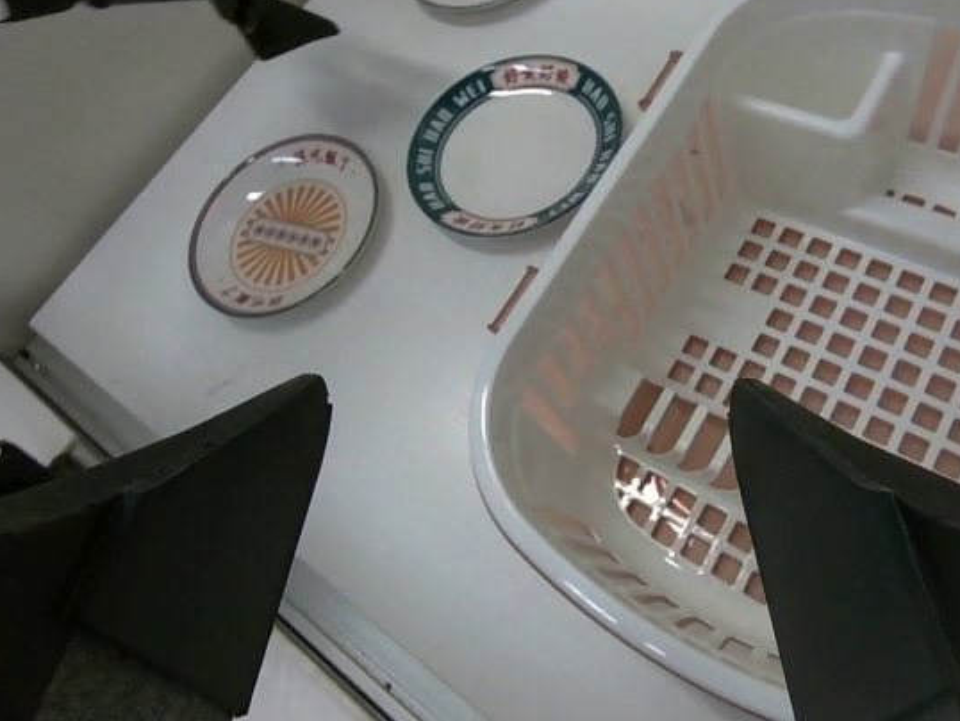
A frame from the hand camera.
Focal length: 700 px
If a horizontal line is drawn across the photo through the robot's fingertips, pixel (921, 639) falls below it.
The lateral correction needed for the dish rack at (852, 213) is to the right.
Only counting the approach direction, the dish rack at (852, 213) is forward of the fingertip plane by 28.4 cm.
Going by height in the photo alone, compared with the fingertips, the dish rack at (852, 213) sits higher.
